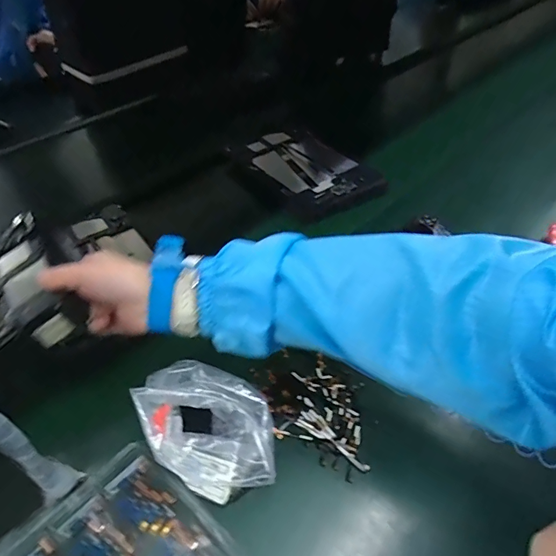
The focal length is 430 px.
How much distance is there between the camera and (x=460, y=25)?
1822 millimetres

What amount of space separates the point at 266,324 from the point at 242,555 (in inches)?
6.82

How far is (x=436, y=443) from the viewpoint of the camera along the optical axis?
383 millimetres

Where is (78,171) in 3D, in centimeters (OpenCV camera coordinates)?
(-47.9, -25.7, 102.8)

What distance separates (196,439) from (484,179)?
670 mm

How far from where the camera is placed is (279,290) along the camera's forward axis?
0.314 meters

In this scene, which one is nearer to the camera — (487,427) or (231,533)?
(487,427)

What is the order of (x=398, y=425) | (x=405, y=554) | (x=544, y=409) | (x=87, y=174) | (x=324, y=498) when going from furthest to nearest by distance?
1. (x=87, y=174)
2. (x=398, y=425)
3. (x=324, y=498)
4. (x=405, y=554)
5. (x=544, y=409)

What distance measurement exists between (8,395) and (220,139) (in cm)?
91.4

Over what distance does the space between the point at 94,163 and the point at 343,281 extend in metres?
0.919

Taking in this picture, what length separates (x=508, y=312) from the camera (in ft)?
0.862

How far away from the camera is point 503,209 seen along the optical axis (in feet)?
2.613

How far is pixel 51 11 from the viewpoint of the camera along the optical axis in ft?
2.937

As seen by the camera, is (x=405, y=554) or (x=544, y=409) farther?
(x=405, y=554)

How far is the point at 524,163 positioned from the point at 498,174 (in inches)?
1.63

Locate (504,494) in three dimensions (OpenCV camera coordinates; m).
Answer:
(0.185, 0.177, 0.349)

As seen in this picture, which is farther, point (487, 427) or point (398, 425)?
point (398, 425)

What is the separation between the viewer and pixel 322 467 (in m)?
0.369

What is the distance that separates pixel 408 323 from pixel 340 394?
15.3 cm

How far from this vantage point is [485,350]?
0.892 ft

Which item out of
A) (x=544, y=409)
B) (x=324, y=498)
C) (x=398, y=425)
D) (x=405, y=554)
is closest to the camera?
(x=544, y=409)

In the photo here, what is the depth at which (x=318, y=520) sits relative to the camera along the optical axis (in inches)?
13.35

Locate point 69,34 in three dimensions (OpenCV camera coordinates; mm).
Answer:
(-451, -527, 925)
